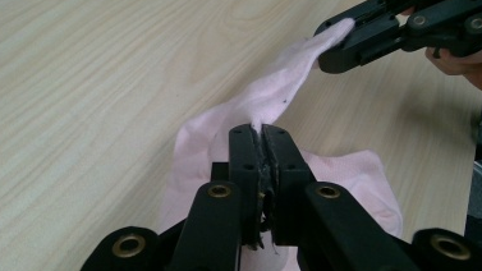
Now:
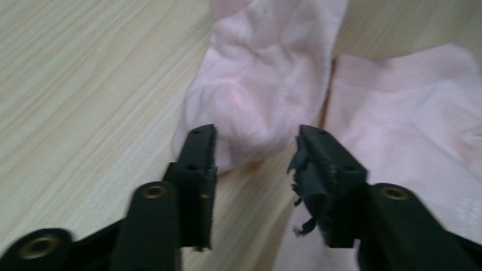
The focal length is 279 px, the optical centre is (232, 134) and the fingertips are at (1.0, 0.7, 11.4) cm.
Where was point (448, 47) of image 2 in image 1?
[366, 153]
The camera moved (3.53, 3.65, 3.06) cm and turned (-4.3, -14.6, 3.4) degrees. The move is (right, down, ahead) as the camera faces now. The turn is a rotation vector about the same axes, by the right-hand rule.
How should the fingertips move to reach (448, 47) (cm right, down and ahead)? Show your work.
In image 1: (366, 153)
Lens distortion: small
Corrected for the turn = (366, 153) rotated by (4.3, 14.6, -3.4) degrees = (468, 122)
Parallax in y = 122 - 47 = 75 px
Pixels from centre = 122 - 134 = -12 px
Depth = (focal length * move down - pixels from centre * move ahead) / parallax = (279 * 3.65 - (-12) * 3.06) / 75 = (1018.35 - (-36.72)) / 75 = 1055.07 / 75 = 14.1 cm
Right of the camera = (x - centre x) * depth / focal length = (448 - 232) * 14.1 / 279 = 10.9 cm
Down from the camera = (y - centre y) * depth / focal length = (47 - 134) * 14.1 / 279 = -4.4 cm
Offset = (right, down, depth) - fingertips = (10.9, -4.4, 14.1) - (1.0, 0.7, 11.4) = (9.9, -5.1, 2.7) cm
If I closed now, would that point be between the fingertips? no
